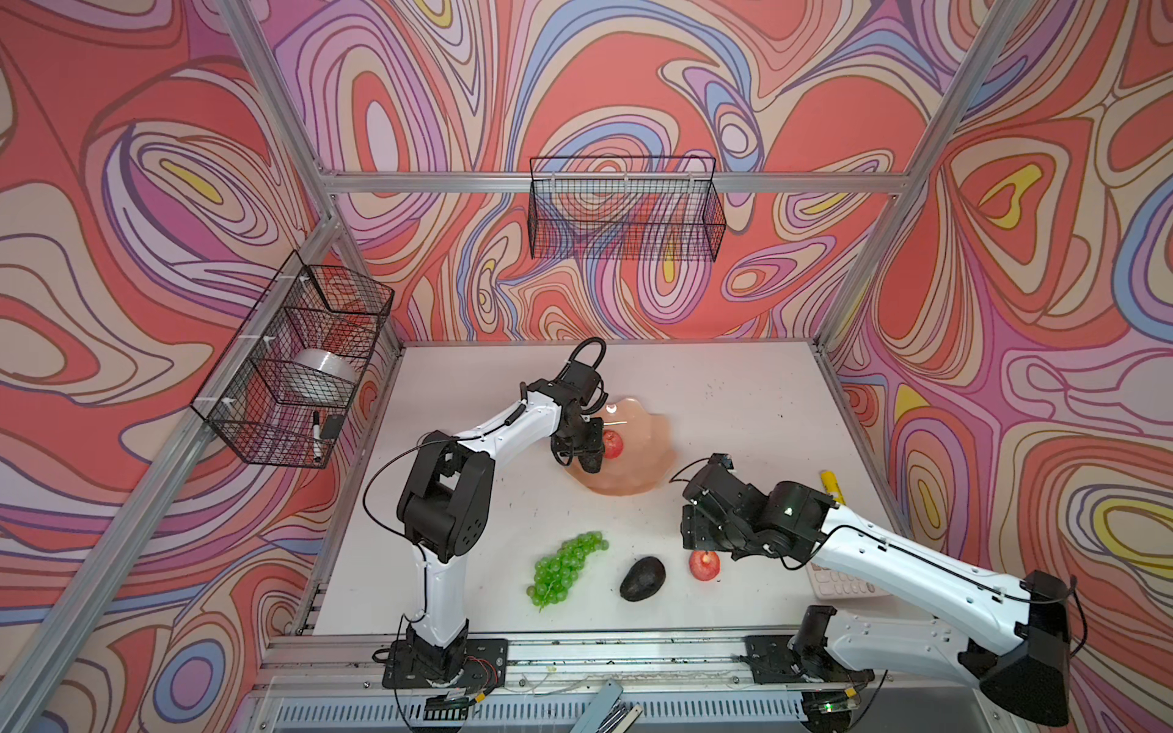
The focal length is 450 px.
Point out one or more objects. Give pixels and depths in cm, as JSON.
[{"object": "green grape bunch", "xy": [555, 574], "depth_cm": 79.8}, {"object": "white tape roll", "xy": [314, 376], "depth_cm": 71.0}]
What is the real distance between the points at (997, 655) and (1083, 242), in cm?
56.4
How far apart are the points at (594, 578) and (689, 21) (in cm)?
99.5
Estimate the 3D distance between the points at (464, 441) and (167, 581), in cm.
44.0
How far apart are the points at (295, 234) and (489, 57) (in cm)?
48.6
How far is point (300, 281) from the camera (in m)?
0.813
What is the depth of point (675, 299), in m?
1.181
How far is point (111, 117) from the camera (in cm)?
52.7
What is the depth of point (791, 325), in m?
1.266
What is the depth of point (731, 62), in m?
0.800
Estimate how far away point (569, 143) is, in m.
0.890
